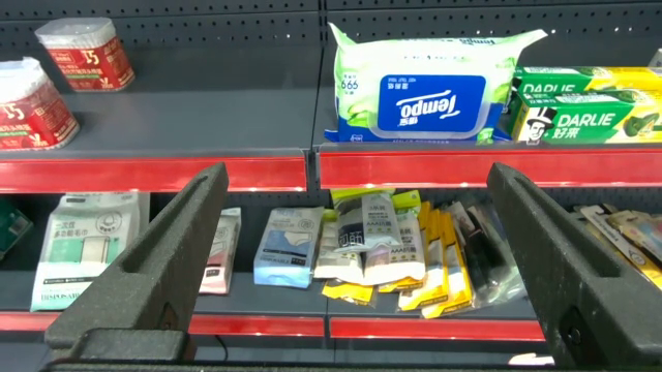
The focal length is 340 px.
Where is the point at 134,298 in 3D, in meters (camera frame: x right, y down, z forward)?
(-0.042, 0.025, 0.074)

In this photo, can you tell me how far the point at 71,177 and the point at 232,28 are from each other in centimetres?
33.0

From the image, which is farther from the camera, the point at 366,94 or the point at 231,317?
the point at 231,317

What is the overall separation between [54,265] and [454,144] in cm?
80.1

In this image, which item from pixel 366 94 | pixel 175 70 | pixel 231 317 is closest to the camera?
pixel 366 94

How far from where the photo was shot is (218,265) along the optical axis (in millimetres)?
696

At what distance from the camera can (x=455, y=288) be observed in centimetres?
61.7

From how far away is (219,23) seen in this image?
1.831 feet

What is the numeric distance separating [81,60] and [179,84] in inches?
4.73

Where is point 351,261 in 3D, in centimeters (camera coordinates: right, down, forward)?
(4.4, 15.6, 68.3)

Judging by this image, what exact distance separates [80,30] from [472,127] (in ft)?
1.60

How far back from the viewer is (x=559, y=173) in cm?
35.0

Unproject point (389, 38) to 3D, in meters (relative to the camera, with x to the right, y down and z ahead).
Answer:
(0.099, -0.238, 0.564)

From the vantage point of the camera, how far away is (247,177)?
0.37 metres

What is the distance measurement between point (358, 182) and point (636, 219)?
756mm

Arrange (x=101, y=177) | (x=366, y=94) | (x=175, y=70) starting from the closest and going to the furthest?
1. (x=366, y=94)
2. (x=101, y=177)
3. (x=175, y=70)

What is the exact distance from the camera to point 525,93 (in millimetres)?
339

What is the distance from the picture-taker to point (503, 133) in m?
0.35

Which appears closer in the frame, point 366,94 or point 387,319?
point 366,94

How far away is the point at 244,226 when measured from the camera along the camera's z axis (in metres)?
0.79

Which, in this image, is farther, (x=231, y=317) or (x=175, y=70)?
(x=231, y=317)

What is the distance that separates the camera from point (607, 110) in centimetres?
32.7

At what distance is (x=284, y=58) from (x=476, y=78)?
0.33 meters
